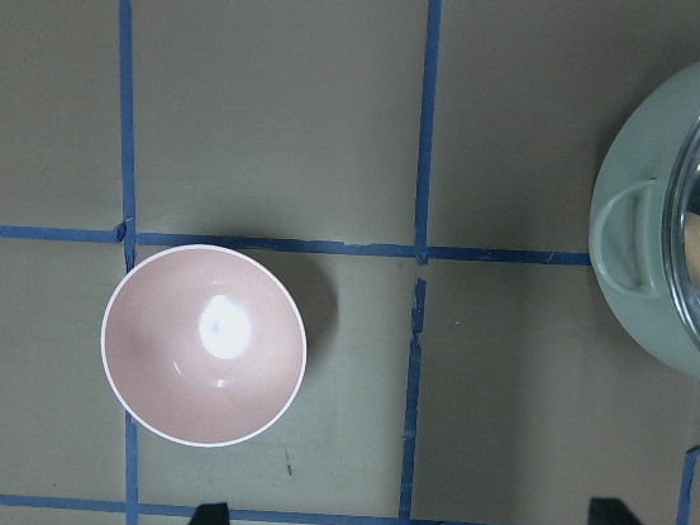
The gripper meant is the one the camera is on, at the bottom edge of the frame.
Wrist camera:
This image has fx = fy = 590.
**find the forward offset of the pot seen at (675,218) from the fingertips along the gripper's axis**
That'd be 0.191 meters.

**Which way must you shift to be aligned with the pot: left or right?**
My answer: right.

